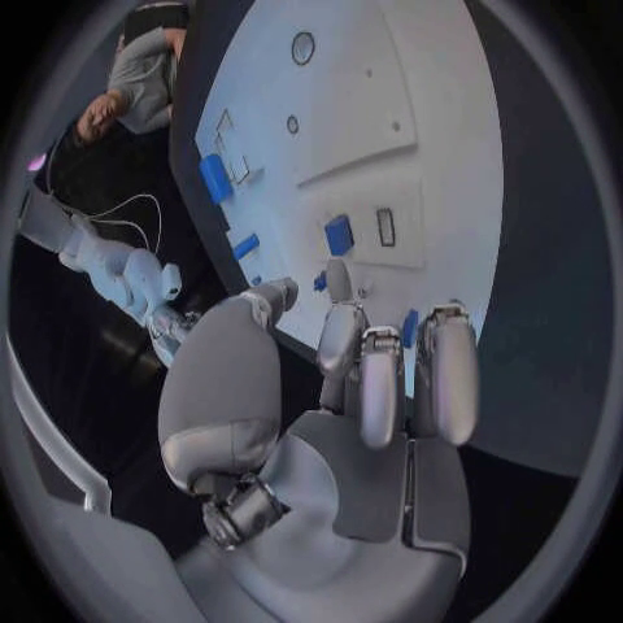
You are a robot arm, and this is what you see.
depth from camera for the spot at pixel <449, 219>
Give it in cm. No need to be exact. About 9 cm from the camera.
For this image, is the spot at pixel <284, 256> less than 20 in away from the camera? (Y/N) Y.
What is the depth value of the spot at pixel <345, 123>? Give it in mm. 90 mm, roughly.
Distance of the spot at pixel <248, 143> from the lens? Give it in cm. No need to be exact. Approximately 15 cm.
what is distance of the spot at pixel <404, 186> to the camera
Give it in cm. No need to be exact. It's 9 cm away.
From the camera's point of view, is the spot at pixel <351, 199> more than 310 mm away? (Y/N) N.
